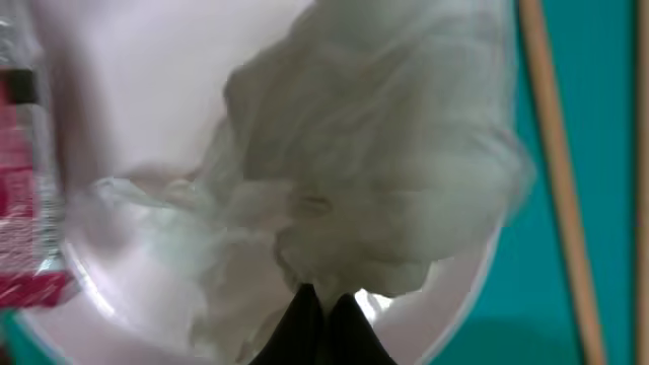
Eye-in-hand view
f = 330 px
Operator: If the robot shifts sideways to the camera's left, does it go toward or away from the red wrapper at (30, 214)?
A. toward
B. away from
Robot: A. toward
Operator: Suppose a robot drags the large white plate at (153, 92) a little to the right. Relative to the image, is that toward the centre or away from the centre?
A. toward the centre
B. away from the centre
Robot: A. toward the centre
